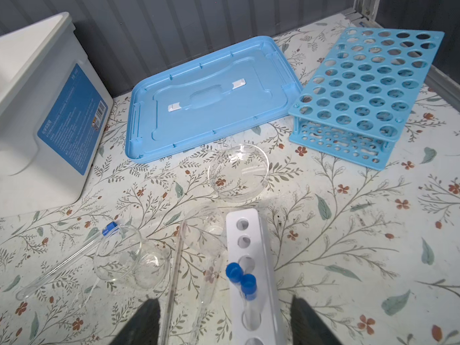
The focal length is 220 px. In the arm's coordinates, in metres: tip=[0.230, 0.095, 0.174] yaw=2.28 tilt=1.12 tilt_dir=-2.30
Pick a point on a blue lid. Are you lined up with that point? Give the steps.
Blue lid: at (233, 89)
Where the gripper would land if lowered straight down: (259, 333)
Offset right in the picture ≈ -0.018 m
Offset up in the picture ≈ 0.384 m
Picture right, in the arm's axes = (cos(yaw), sin(yaw)) = (cos(2.28), sin(2.28)) = (-0.651, 0.759)
Picture up, in the arm's axes = (-sin(yaw), cos(yaw)) = (-0.759, -0.651)
Move = offset right × picture right + offset up × picture up = -0.018 × (-0.651, 0.759) + 0.384 × (-0.759, -0.651) = (-0.280, -0.264) m
Goal = tip + move = (0.230, 0.095) + (-0.280, -0.264) = (-0.050, -0.169) m
Distance to move = √((-0.280)² + (-0.264)²) = 0.385 m
Lined up (within 0.02 m)? 0.385 ≥ 0.02, so no
